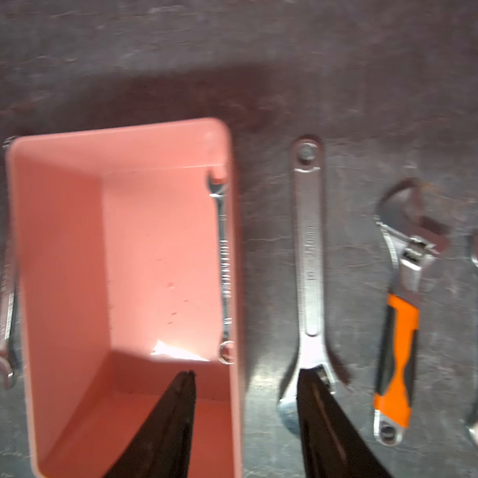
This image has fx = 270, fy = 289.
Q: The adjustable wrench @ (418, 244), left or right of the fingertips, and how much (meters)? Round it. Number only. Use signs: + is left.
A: -0.14
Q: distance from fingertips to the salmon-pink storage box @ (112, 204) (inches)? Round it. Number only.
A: 9
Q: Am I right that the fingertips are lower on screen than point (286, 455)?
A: no
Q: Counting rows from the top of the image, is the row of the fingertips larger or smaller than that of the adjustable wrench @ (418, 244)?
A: larger
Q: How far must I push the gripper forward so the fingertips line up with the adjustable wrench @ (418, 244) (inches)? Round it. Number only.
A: 5
